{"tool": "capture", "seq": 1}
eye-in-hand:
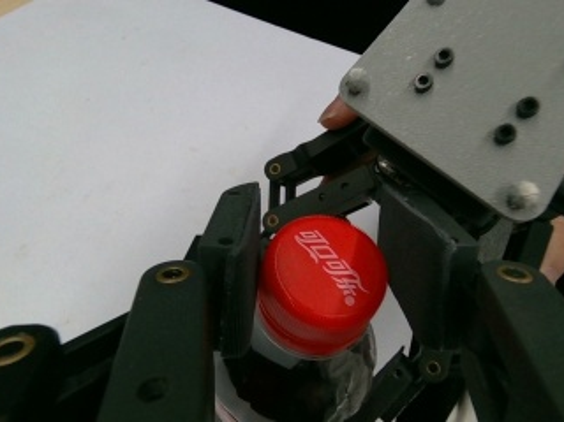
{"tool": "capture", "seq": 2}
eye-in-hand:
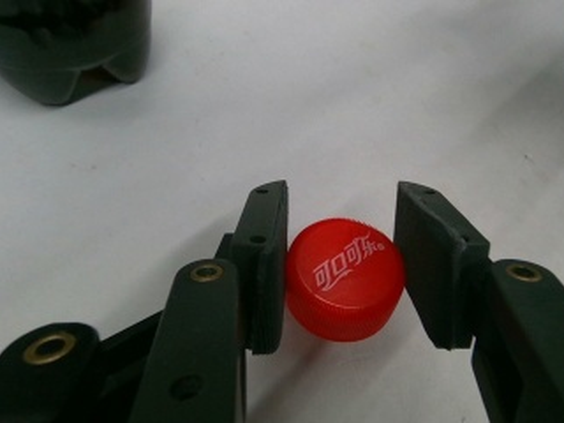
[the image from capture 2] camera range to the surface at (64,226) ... 11.7 centimeters.
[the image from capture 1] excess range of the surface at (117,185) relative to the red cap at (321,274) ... 21.7 centimeters.
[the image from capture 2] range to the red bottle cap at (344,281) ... 8.6 centimeters.
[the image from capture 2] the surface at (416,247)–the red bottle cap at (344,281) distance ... 2.0 centimeters.
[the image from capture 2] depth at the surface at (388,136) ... 14.9 centimeters.
